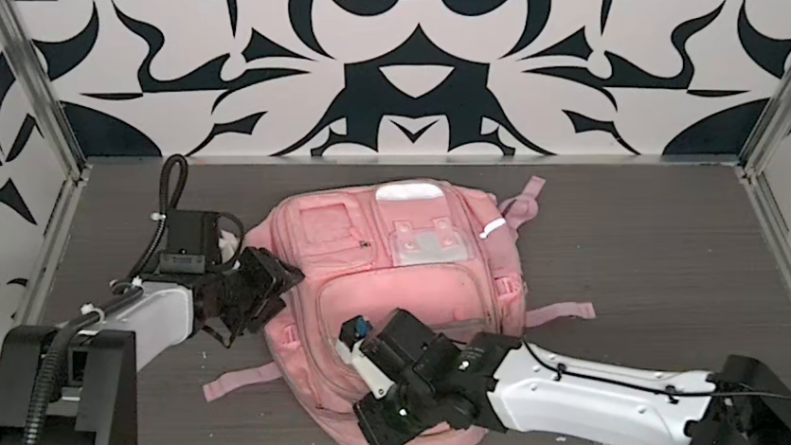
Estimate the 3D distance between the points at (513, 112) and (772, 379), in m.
0.780
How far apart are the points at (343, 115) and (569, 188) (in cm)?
40.7
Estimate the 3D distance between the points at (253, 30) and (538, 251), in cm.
55.9
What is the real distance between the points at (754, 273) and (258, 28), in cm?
86.6
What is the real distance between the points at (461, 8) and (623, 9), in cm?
24.3
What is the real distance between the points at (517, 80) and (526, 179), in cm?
16.6
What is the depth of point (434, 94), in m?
1.185
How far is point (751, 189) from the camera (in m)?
1.261
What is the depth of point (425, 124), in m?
1.238
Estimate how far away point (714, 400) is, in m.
0.504
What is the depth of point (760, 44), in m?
1.113
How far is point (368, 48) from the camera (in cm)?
111.4
